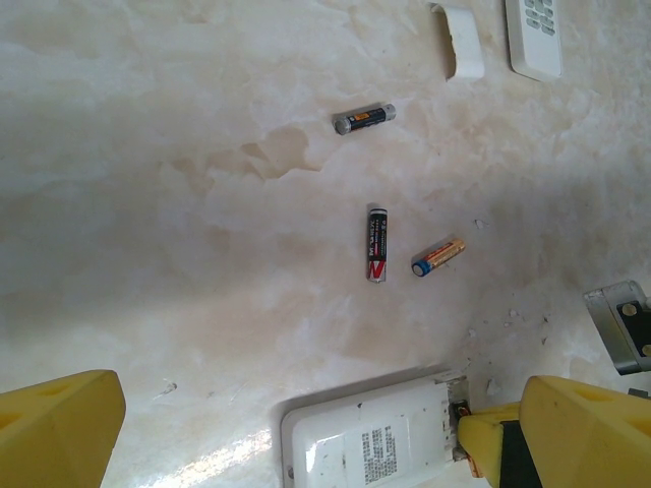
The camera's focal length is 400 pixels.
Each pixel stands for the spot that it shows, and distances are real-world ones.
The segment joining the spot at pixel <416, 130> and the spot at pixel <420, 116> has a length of 1.2 centimetres.
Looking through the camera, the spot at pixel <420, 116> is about 27.1 centimetres away.
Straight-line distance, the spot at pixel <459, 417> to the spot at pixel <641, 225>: 33.6 centimetres.
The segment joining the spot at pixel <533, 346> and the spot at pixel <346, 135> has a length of 21.8 centimetres.
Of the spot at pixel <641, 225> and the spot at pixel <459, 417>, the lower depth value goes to the spot at pixel <459, 417>.
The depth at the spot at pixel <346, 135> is 23.8 centimetres.
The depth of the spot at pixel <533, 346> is 30.7 centimetres.
